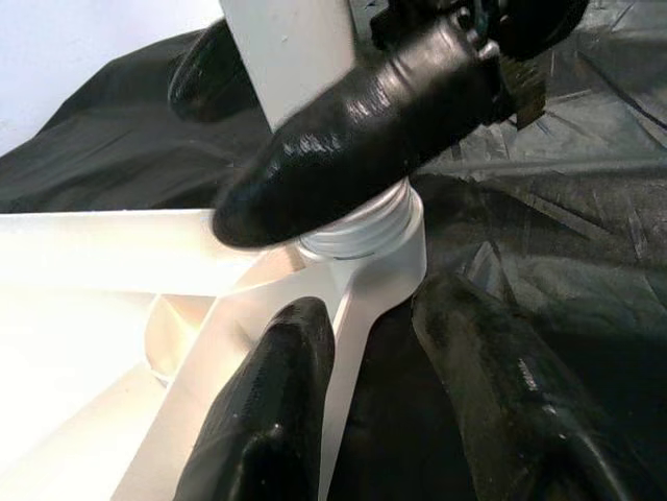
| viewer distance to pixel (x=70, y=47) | 0.515 m |
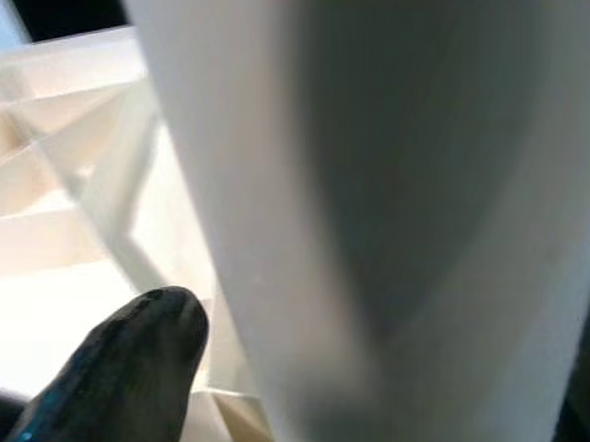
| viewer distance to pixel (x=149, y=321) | 0.079 m |
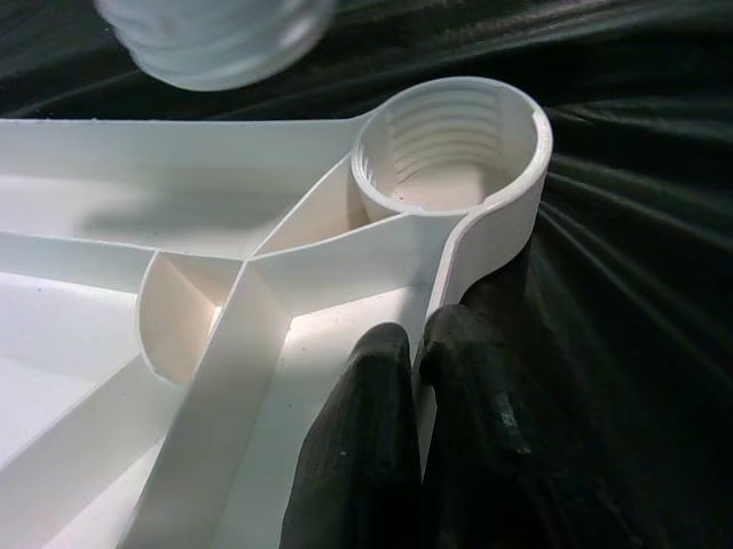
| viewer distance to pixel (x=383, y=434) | 0.061 m |
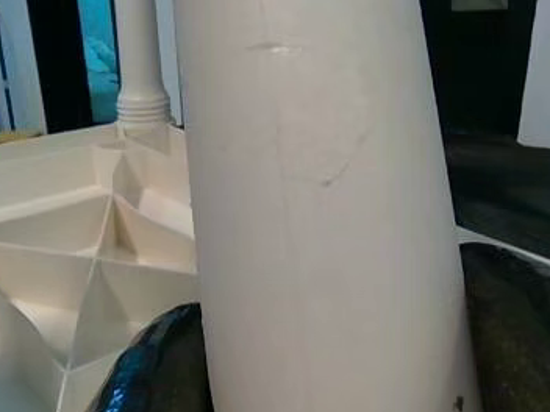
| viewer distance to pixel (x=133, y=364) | 0.075 m |
